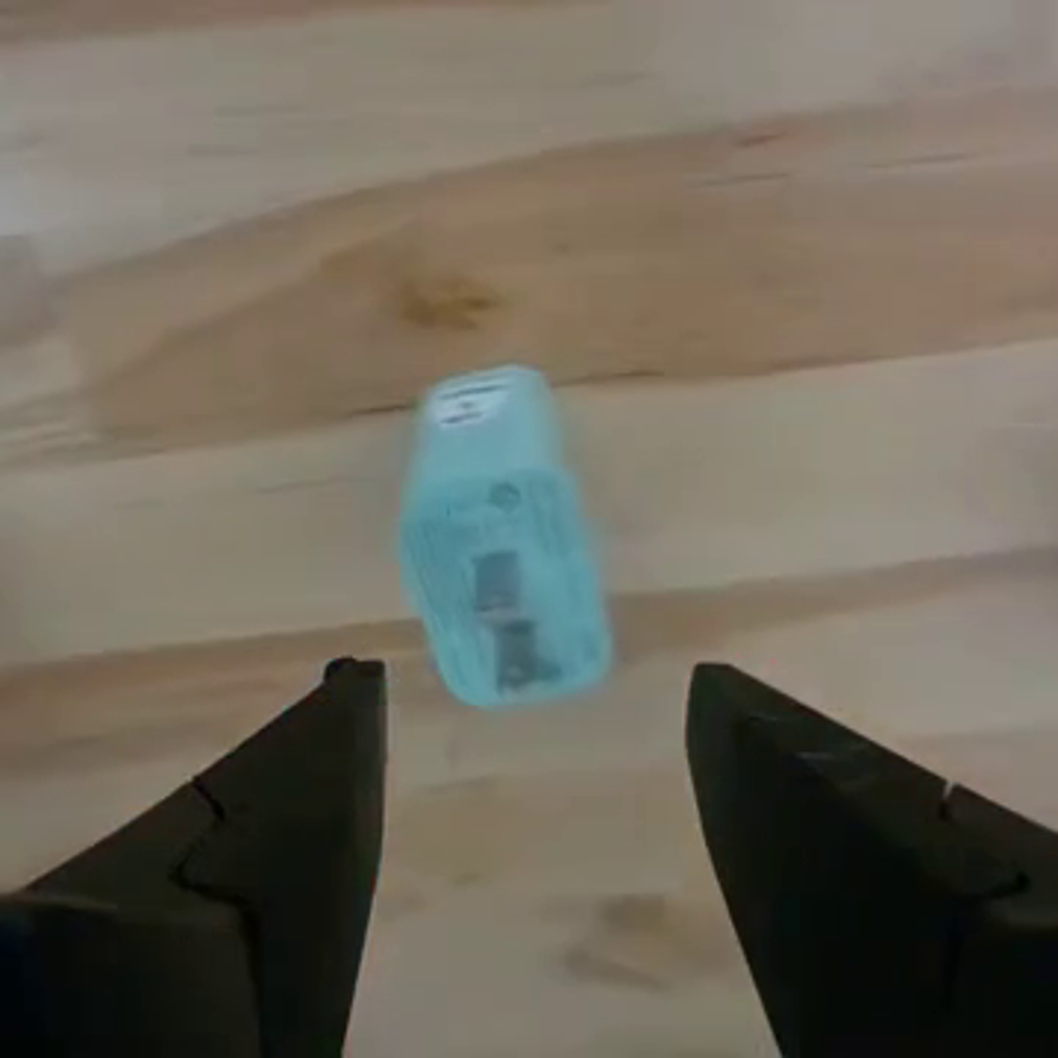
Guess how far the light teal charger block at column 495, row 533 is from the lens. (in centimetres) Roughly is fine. about 15 centimetres
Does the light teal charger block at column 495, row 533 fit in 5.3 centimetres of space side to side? yes
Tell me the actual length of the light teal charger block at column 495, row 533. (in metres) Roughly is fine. about 0.06 metres
